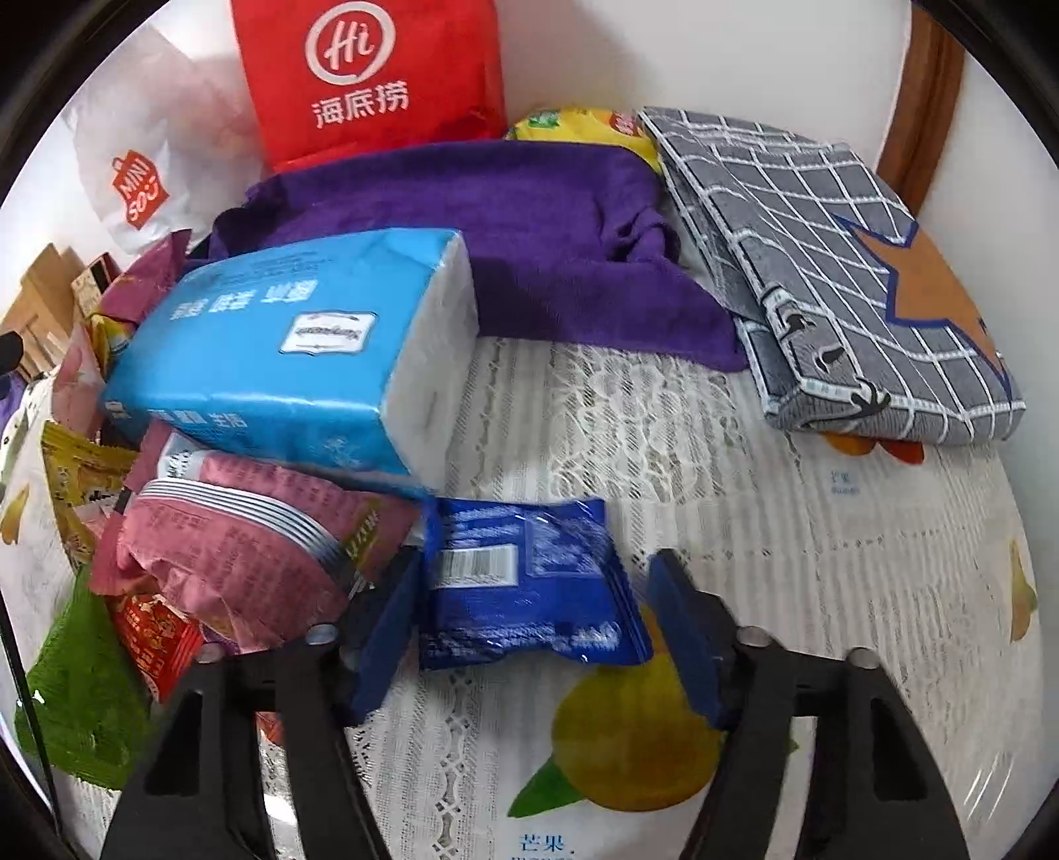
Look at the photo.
### Poking the blue tissue pack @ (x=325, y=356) so it moves toward the image's vertical centre line: right or left side?
left

### If a flashlight at the blue tissue pack were aimed straight at the small blue packet @ (x=516, y=577), which way across the photo would its beam point, right or left?
right

### If a photographer sorted just the blue tissue pack and the yellow packet @ (x=571, y=124) into near and far layers, would the blue tissue pack go in the foreground or the background?
the foreground

### Cropping in from just one edge, from which edge, bottom or top, would the blue tissue pack survive longer than the small blue packet @ (x=516, y=577)?
bottom

